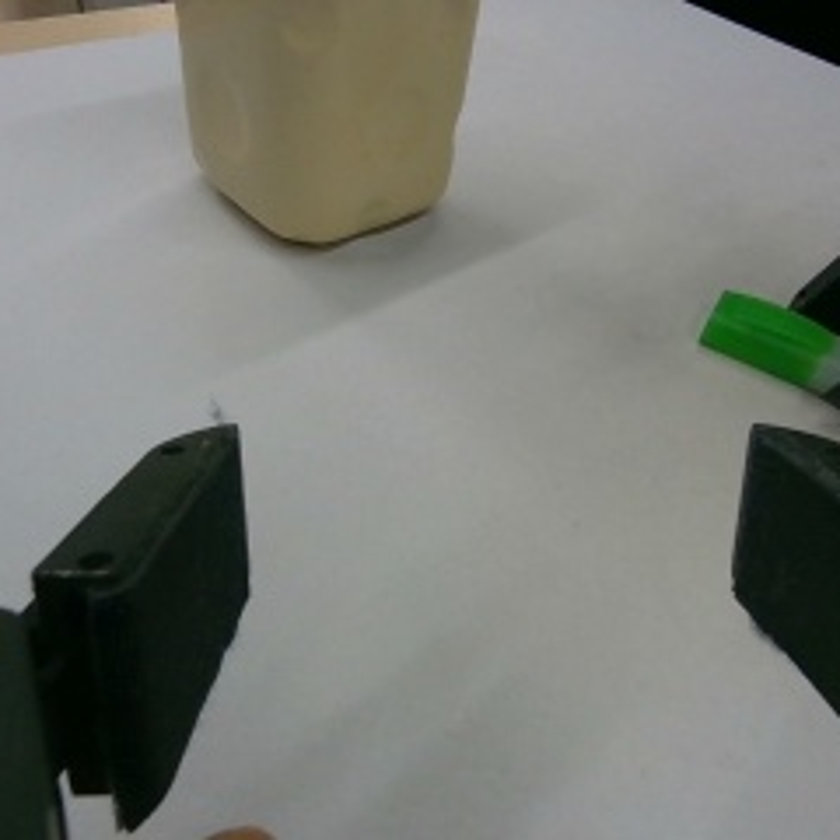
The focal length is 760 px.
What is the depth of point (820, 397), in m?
0.264
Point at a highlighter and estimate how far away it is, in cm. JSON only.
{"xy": [764, 327], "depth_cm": 26.6}
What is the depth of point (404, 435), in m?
0.226
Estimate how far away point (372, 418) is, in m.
0.229
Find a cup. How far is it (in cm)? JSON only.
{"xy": [320, 106], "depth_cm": 23.8}
